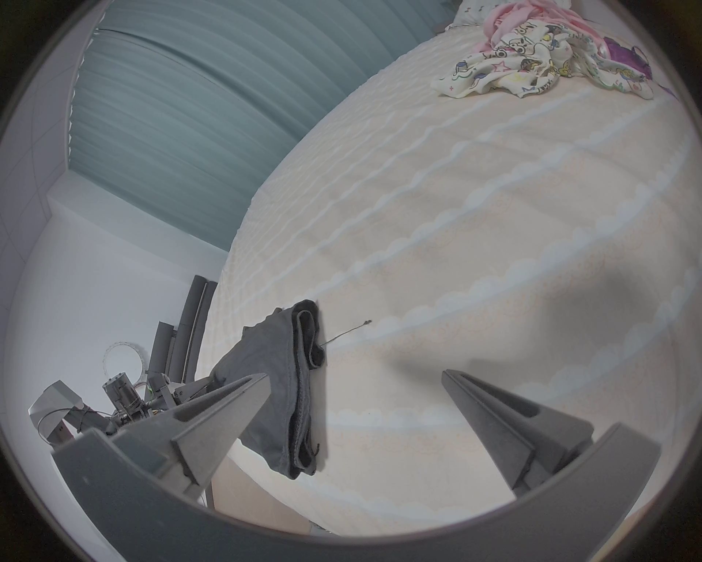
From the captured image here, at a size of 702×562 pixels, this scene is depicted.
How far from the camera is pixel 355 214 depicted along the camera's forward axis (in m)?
0.257

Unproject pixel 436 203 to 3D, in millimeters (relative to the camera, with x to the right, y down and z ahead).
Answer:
(86, -77, 172)

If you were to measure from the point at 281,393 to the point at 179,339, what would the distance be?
2.155 m

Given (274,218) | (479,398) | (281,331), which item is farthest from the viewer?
(274,218)

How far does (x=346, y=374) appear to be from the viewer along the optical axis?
171 mm

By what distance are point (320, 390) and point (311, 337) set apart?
0.059 m

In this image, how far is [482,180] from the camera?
143mm

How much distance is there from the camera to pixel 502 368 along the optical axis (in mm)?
92

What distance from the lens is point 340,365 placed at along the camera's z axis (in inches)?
7.11

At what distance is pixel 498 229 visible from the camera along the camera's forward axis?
0.123 metres

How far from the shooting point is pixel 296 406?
173mm

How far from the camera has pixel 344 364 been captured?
0.582 feet

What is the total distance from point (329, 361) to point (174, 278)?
2532mm

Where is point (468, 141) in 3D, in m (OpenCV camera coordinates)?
(0.136, -0.161, 0.165)

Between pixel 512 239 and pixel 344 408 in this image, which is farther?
pixel 344 408

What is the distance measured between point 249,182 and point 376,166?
68.49 inches

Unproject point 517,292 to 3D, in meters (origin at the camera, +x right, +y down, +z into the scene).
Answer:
(0.112, 0.007, 0.102)

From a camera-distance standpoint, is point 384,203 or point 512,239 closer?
point 512,239

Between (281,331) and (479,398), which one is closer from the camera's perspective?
(479,398)

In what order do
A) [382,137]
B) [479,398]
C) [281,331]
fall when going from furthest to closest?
[382,137]
[281,331]
[479,398]

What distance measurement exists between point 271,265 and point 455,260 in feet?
1.230

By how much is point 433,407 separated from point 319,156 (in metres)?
0.637

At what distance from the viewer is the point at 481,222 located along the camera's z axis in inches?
5.30
